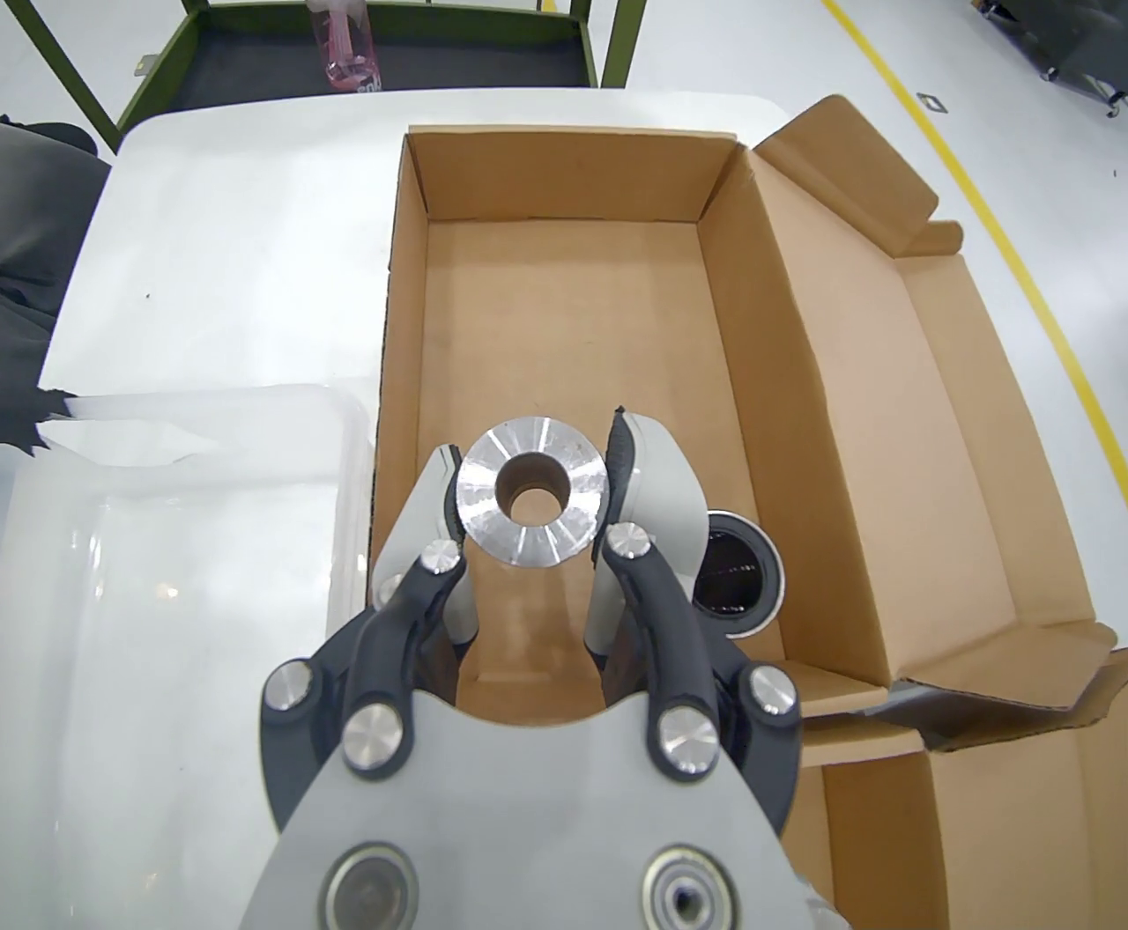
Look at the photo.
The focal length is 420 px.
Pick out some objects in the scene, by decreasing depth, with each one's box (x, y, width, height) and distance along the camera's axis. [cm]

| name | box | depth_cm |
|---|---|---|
| green metal cart | [5, 0, 640, 151] | 62.4 |
| clear plastic bottle | [307, 0, 75, 92] | 50.9 |
| cardboard box | [372, 98, 743, 624] | 21.5 |
| black cylindrical part | [693, 511, 92, 127] | 17.9 |

